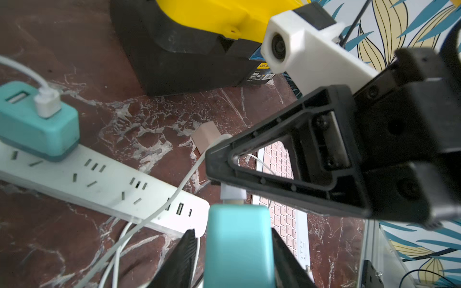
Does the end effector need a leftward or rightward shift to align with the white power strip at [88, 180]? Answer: left
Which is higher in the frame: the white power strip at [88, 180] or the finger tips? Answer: The white power strip at [88, 180].
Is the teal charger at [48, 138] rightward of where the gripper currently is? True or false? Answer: False.
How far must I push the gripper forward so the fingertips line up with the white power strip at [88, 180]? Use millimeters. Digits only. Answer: 54
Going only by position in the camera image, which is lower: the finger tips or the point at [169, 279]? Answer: The point at [169, 279].
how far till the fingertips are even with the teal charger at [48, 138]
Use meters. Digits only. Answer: 0.042
